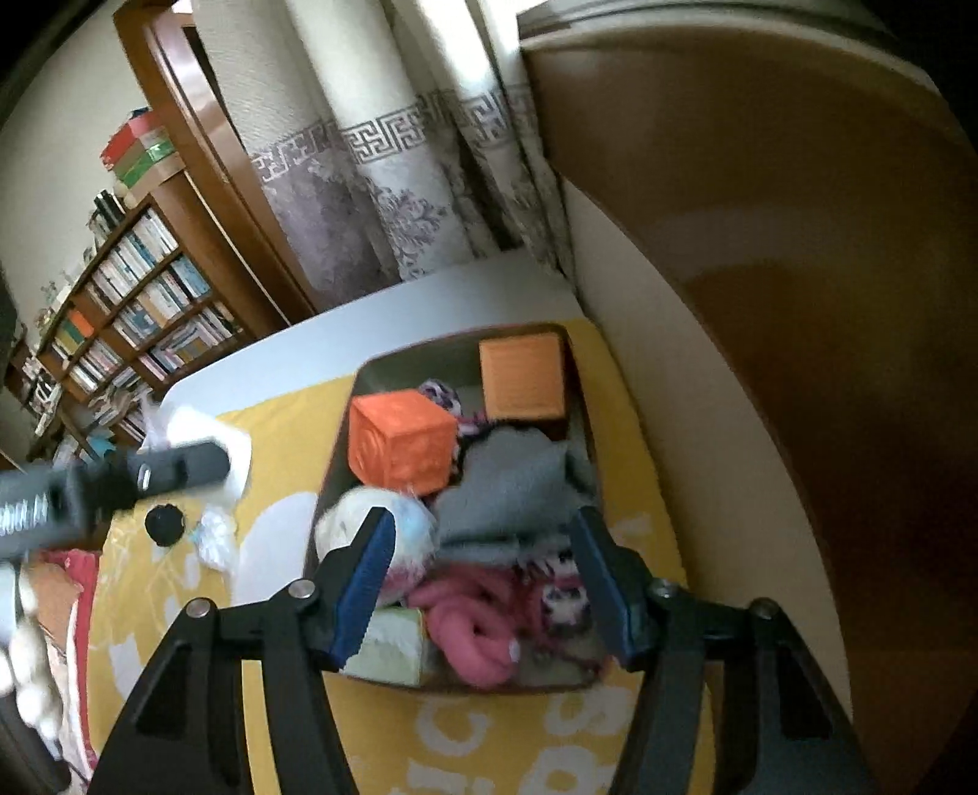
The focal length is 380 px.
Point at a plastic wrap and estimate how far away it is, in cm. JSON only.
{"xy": [214, 539], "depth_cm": 27.4}
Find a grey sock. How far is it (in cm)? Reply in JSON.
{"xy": [508, 490], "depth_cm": 15.7}
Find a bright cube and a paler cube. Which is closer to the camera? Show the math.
Bright cube: at (401, 444), depth ≈ 21.3 cm
Paler cube: at (523, 380), depth ≈ 23.9 cm
Compare the depths: 21.3 < 23.9
Closer to the camera: bright cube
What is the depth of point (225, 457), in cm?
11.5
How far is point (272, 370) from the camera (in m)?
0.461
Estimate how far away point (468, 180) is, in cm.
37.5
